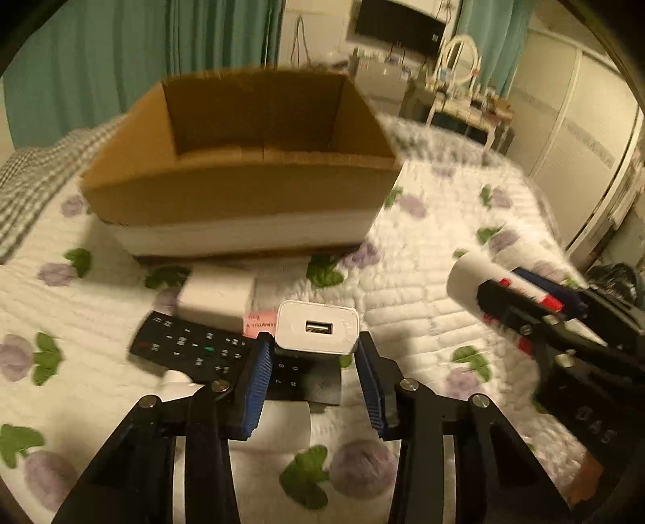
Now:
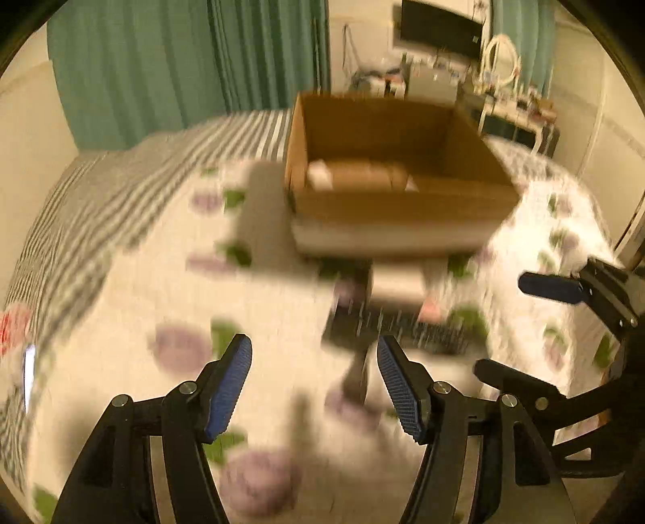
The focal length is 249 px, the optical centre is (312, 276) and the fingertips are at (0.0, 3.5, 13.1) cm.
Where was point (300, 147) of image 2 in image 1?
[154, 138]
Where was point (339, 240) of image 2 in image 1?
[167, 240]
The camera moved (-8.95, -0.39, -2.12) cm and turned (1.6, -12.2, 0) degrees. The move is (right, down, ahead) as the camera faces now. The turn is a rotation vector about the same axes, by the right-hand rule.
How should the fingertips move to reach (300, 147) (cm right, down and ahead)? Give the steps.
Same point in image 1: (154, 138)
Lens distortion: too large to triangulate
Depth ≈ 24.7 cm
Right of the camera ≈ -1.3 cm
Down from the camera ≈ -14.1 cm
From the fingertips = (right, down, depth) − fingertips = (-1.3, -14.1, 24.7) − (0.0, 3.5, 13.1) = (-1.3, -17.6, 11.6) cm
Would the fingertips close on that exact spot? no
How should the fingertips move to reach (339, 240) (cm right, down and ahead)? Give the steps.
Same point in image 1: (167, 240)
Lens distortion: too large to triangulate
Depth ≈ 21.7 cm
Right of the camera = (x − centre x) × depth ÷ focal length = (339 − 312) × 21.7 ÷ 249 = 2.4 cm
Down from the camera = (y − centre y) × depth ÷ focal length = (240 − 276) × 21.7 ÷ 249 = -3.1 cm
From the fingertips = (right, down, depth) − fingertips = (2.4, -3.1, 21.7) − (0.0, 3.5, 13.1) = (2.4, -6.6, 8.6) cm
Would the fingertips close on that exact spot? no
